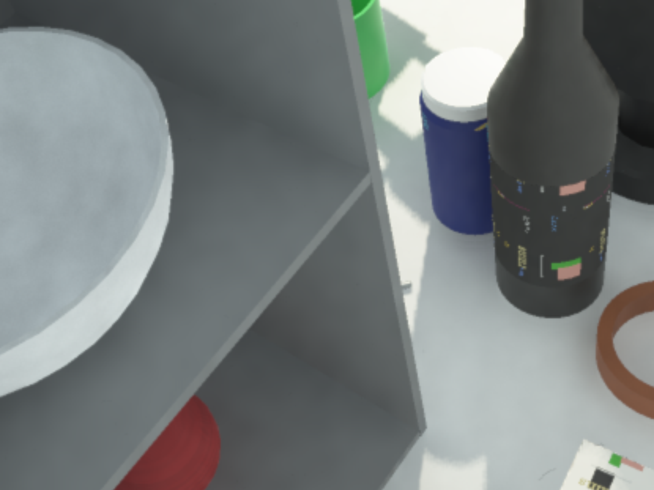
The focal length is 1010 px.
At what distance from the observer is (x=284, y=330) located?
0.723m

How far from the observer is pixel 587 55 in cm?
57.9

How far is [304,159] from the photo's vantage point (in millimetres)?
494

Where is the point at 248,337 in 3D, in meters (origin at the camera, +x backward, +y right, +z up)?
(-0.765, -0.060, -0.070)

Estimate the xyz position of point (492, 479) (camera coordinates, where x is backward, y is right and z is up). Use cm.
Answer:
(-68.5, 10.6, -15.2)

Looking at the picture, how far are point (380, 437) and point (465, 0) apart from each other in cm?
45.2

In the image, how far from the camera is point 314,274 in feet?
2.020

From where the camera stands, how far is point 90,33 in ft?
1.832

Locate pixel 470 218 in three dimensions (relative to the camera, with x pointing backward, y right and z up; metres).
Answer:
(-0.776, 0.107, 0.021)

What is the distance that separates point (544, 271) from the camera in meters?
0.702

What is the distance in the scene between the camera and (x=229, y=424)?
72.5 centimetres

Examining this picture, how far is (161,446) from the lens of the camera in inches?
25.28

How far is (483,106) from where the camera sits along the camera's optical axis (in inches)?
26.89
